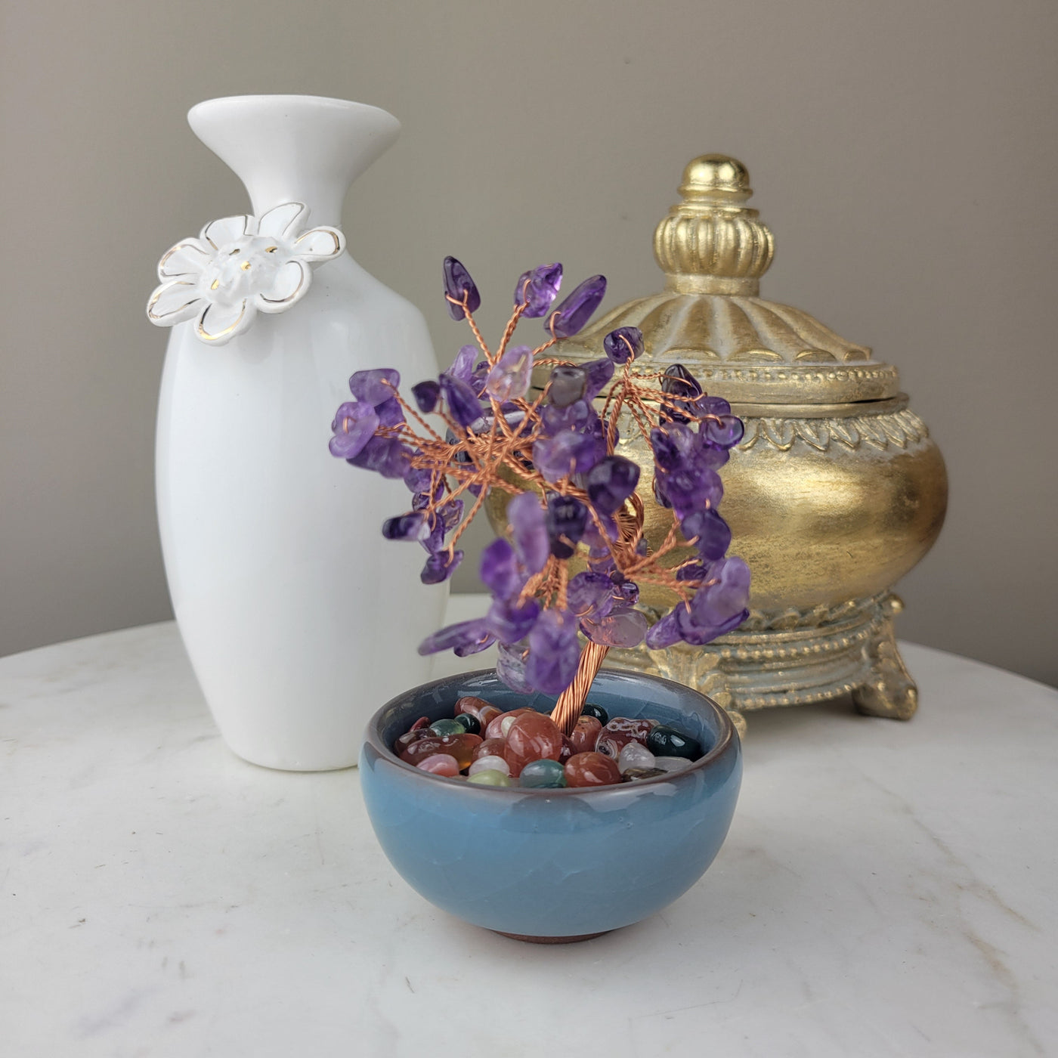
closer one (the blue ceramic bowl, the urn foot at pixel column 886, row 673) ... blue ceramic bowl
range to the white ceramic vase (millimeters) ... 484
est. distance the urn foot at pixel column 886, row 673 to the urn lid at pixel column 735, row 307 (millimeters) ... 128
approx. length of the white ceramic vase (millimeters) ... 192
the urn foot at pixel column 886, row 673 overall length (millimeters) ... 38
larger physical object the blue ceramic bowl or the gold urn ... gold urn
